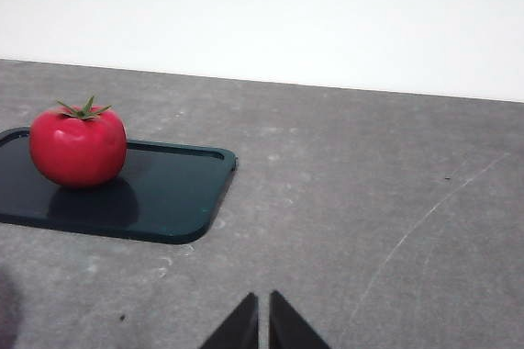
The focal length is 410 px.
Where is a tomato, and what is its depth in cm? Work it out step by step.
Position in the image: (77, 143)
Endpoints: (72, 106), (83, 186)
Span in the image = √((83 − 72)² + (186 − 106)²) = 81 px
True span ≈ 7.1 cm
Depth = focal length × true span ÷ span in the image = 410 × 7.1 ÷ 81 = 35.9 cm
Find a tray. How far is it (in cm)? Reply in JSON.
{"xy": [165, 196], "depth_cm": 37.8}
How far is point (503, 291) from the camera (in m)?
0.295
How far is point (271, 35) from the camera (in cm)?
65.8
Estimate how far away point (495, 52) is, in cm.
62.7
